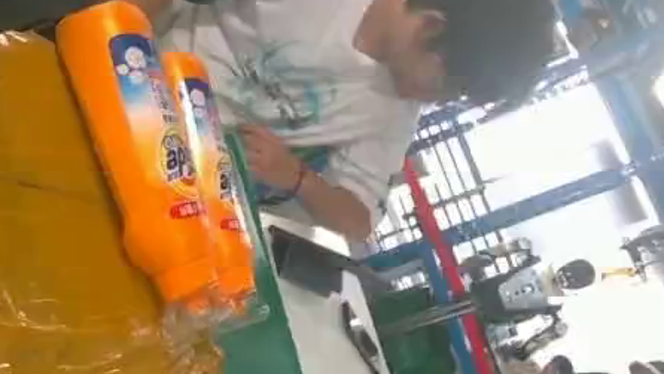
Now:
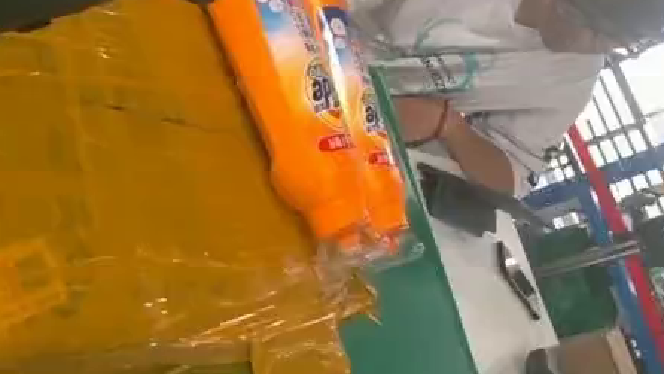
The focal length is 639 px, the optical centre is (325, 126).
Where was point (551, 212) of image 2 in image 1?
[399, 272]
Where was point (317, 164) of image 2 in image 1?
[169, 230]
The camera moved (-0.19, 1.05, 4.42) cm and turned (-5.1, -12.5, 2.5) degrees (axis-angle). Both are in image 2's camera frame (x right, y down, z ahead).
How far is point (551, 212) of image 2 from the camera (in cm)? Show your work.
In image 1: (399, 272)
Lens distortion: small
With the camera's turn undone = (399, 272) rotated by (5.1, 12.5, -2.5) degrees = (549, 212)
Shift in x = 549 - 551 = -2 px, too small to triangulate
Estimated depth ≈ 201.8 cm
